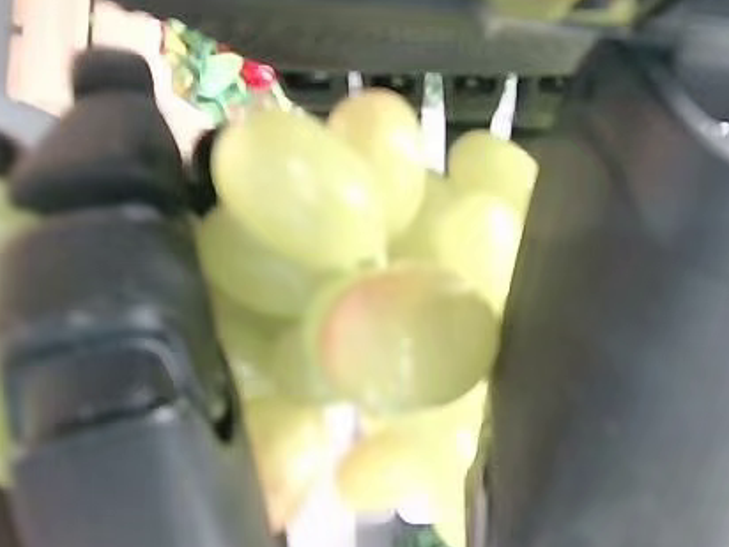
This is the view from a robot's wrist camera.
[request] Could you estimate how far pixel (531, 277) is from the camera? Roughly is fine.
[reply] The depth is 7 cm.
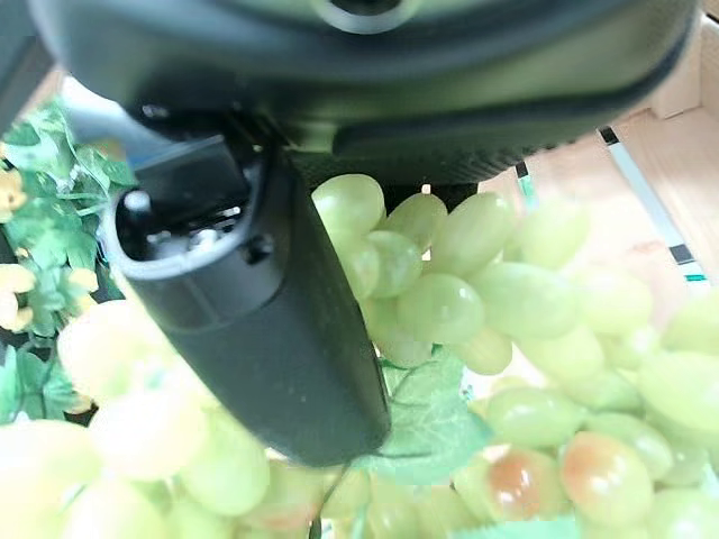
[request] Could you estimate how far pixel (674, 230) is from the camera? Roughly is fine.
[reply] The depth is 23 cm.
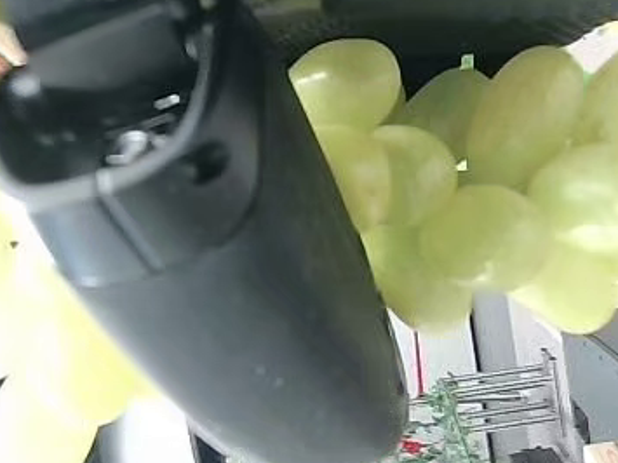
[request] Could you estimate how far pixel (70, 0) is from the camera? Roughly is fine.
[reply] The depth is 5 cm.
